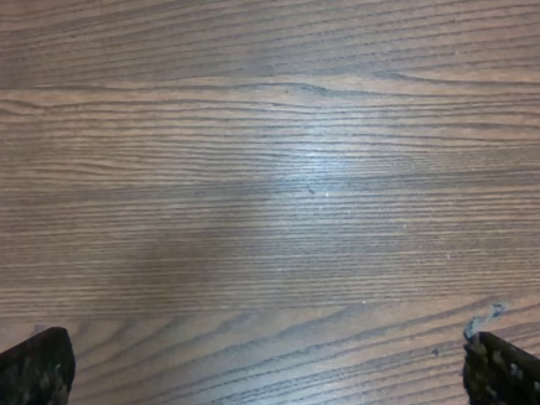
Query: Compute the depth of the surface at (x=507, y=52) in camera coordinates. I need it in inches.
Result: 11.4 in, roughly.
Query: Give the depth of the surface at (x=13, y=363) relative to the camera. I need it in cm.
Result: I'd say 7.3 cm.
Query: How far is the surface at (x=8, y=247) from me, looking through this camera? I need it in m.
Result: I'd estimate 0.275 m.
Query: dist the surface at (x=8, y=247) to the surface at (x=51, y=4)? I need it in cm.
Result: Around 17.0 cm, point to point.
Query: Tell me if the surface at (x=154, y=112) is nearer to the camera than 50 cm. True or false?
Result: true
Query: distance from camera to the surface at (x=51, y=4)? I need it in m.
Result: 0.278 m or so.
